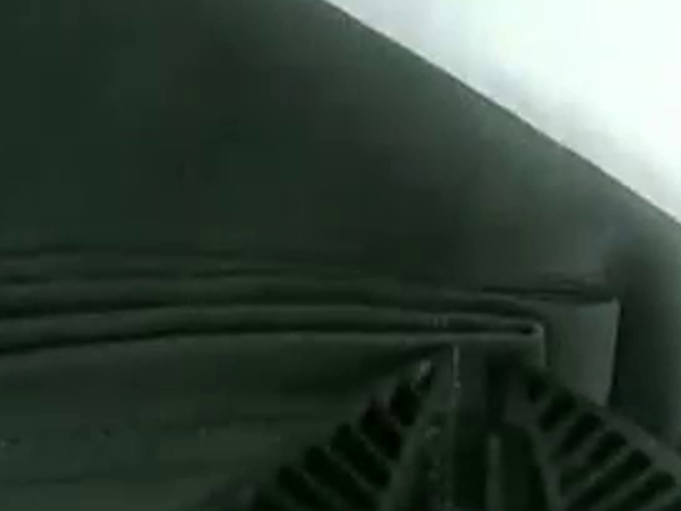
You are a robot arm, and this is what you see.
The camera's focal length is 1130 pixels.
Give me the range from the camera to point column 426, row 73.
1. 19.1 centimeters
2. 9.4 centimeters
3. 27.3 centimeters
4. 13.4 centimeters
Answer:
4. 13.4 centimeters
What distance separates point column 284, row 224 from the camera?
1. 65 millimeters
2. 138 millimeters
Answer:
2. 138 millimeters
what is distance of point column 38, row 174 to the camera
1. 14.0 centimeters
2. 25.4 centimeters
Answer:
1. 14.0 centimeters
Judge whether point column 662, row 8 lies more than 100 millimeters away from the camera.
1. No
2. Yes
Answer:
2. Yes
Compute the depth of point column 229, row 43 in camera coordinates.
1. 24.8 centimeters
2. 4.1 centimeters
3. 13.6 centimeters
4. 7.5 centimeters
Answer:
3. 13.6 centimeters
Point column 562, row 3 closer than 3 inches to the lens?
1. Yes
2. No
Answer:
2. No
